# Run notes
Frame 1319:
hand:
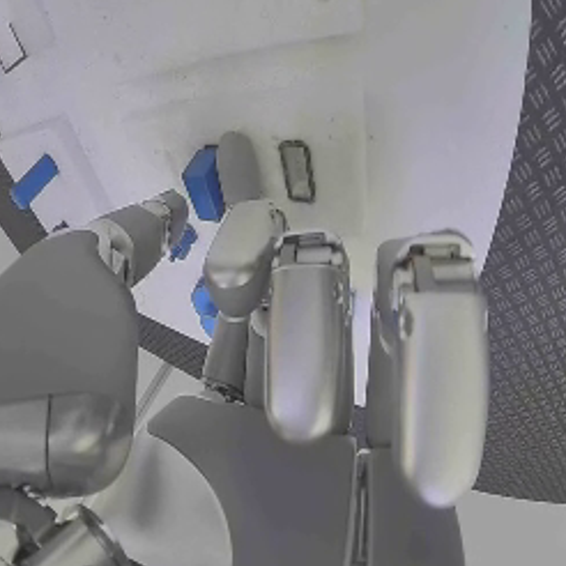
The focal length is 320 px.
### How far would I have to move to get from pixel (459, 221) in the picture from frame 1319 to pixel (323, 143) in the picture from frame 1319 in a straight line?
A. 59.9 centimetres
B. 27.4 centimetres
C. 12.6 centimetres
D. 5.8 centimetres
D

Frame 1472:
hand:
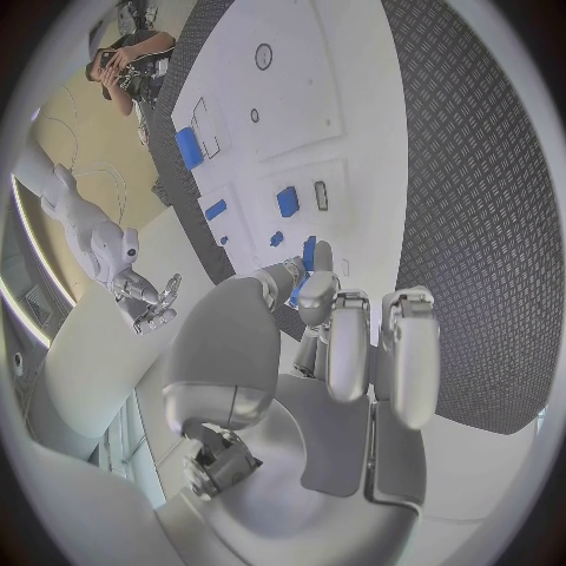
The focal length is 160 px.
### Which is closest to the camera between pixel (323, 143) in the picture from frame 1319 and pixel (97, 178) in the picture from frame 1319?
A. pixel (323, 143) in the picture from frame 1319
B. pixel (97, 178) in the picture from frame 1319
A

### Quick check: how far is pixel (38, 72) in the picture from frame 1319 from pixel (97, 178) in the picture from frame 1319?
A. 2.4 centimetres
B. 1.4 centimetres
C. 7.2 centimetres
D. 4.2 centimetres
C

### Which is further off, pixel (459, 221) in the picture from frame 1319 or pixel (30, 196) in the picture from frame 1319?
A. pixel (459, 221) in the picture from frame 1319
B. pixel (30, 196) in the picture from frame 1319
B

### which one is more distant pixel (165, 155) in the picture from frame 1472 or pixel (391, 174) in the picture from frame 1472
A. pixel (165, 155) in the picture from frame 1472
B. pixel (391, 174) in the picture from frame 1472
A

